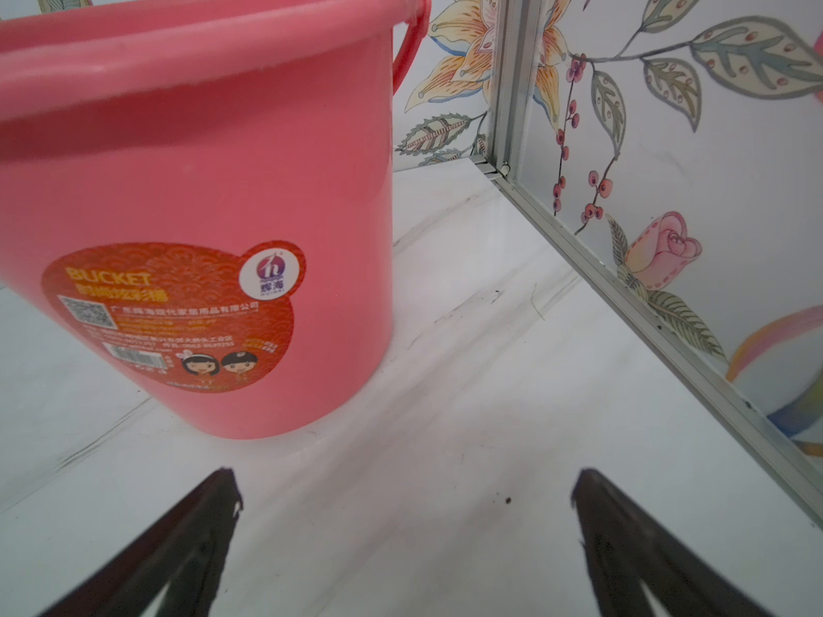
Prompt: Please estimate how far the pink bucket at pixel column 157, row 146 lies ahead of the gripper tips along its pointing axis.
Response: 27 millimeters

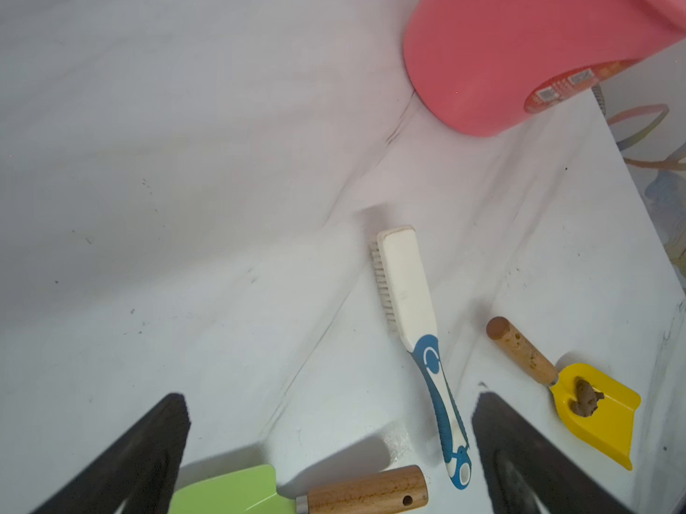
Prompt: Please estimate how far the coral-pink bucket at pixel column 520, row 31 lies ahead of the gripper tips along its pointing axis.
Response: 195 millimeters

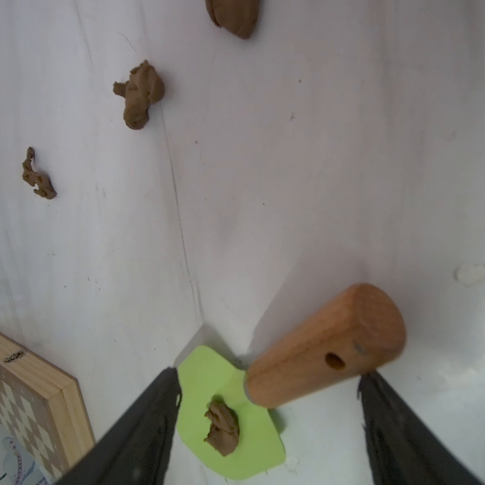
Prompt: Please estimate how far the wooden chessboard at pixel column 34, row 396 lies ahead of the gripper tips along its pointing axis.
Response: 105 millimeters

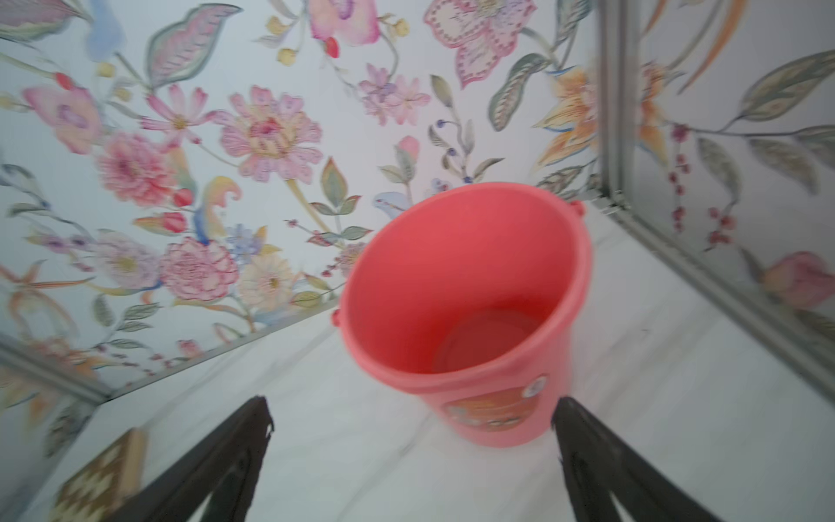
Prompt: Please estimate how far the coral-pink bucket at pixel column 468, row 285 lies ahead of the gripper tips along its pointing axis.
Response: 258 millimeters

